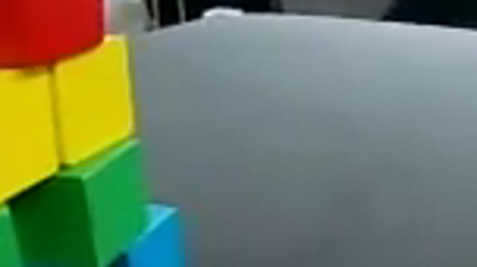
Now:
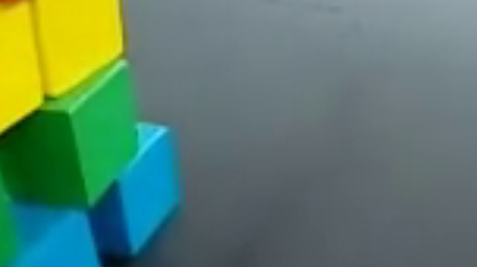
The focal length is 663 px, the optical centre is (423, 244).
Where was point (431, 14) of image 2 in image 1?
[430, 119]
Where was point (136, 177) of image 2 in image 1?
[144, 253]
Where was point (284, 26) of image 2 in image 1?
[289, 132]
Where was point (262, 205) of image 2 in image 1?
out of view
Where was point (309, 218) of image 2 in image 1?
out of view
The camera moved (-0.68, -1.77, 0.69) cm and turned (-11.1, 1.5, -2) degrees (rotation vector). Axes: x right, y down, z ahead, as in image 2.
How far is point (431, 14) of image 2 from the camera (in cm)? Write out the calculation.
Same point in image 1: (430, 119)
Lens distortion: too large to triangulate
Depth ≈ 38.0 cm
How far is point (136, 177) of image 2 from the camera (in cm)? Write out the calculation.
Same point in image 1: (144, 253)
Lens distortion: too large to triangulate
Depth ≈ 17.9 cm
